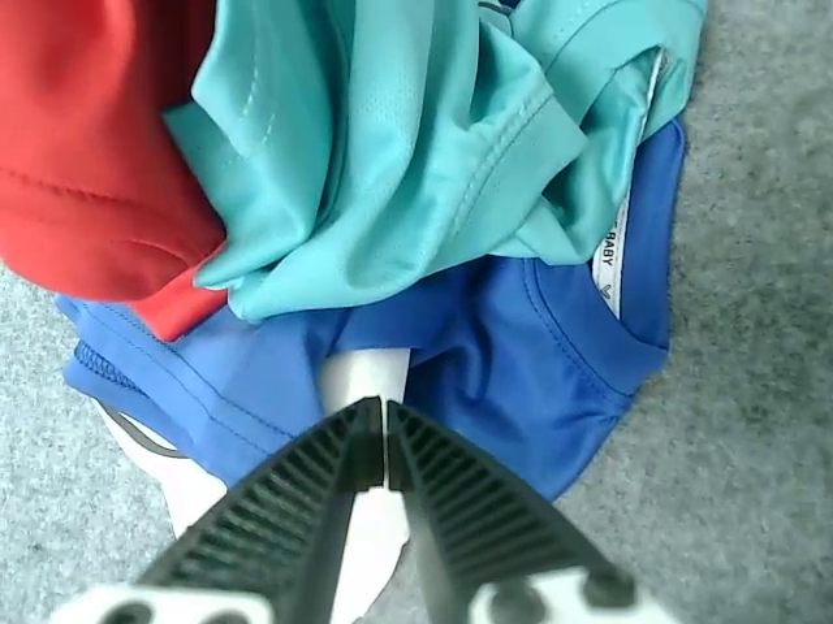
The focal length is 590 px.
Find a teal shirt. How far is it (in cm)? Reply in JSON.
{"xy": [391, 144], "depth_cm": 14.4}
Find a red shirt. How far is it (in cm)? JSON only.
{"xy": [90, 144], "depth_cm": 12.3}
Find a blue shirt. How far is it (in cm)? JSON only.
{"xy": [521, 363], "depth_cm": 22.5}
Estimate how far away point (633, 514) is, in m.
0.21
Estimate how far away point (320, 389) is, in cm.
17.0
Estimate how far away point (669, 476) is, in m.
0.21
